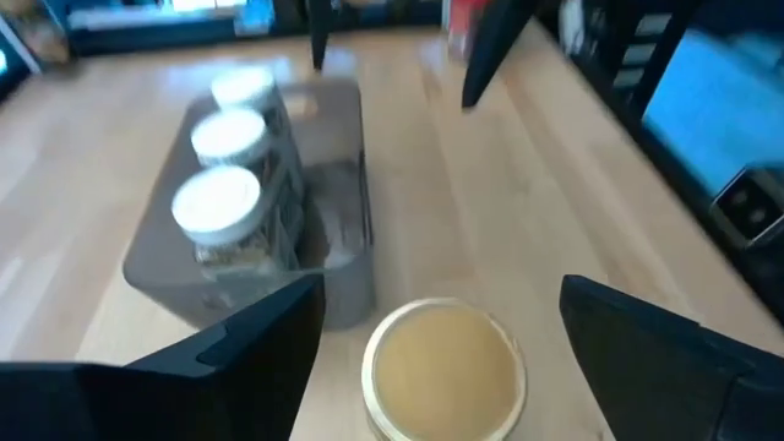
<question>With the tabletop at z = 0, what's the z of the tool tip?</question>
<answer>0.154 m</answer>
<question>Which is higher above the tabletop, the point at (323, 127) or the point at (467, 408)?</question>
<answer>The point at (467, 408)</answer>
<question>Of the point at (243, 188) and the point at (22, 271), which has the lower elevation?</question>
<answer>The point at (22, 271)</answer>
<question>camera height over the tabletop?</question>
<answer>0.250 m</answer>
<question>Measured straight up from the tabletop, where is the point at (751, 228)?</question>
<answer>0.026 m</answer>
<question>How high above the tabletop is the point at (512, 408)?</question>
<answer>0.112 m</answer>
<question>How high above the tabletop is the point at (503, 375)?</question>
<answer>0.112 m</answer>
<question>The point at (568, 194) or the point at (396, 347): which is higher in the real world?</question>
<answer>The point at (396, 347)</answer>
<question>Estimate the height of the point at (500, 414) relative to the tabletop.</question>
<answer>0.112 m</answer>
